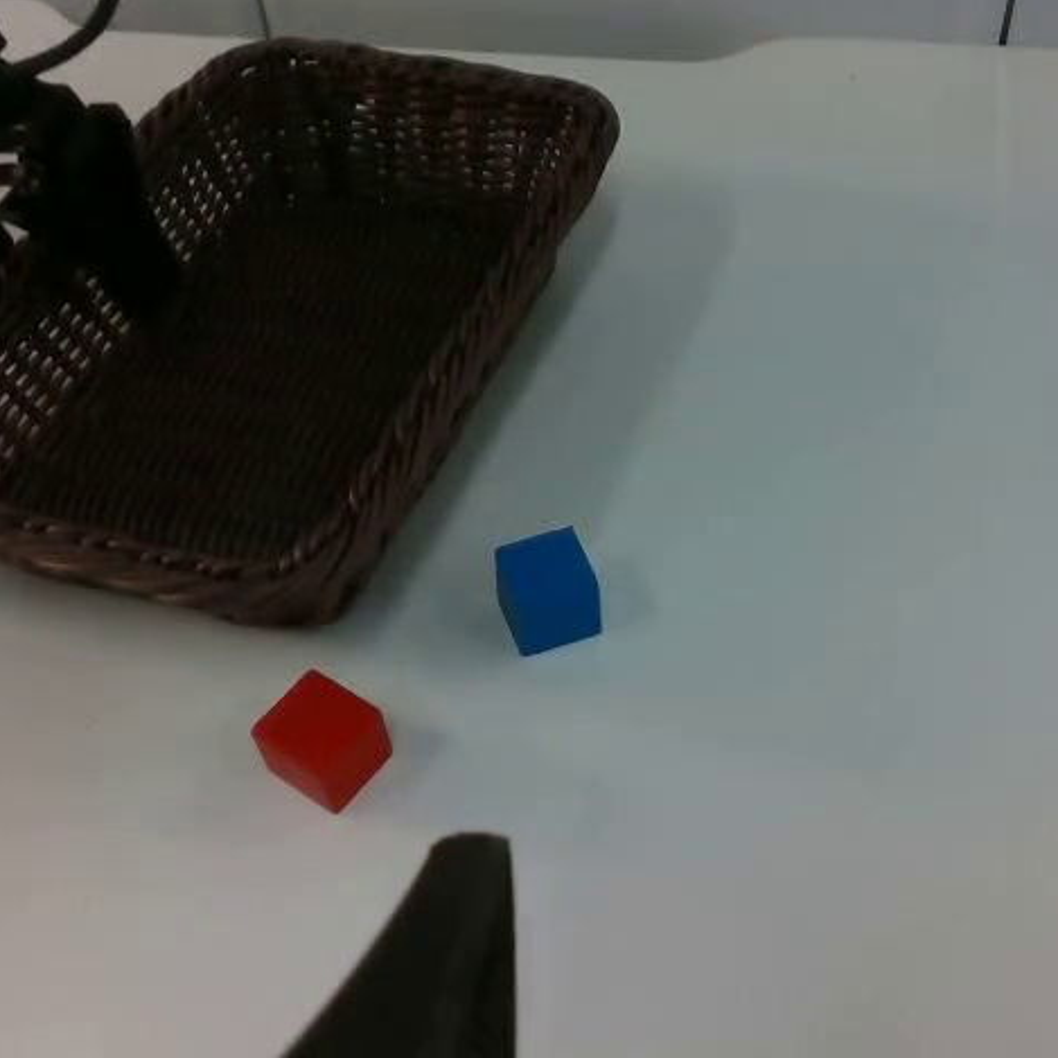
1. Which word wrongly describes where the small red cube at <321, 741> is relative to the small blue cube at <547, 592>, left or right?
Right
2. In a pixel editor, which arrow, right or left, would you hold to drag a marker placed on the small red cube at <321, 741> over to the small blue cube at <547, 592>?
Right
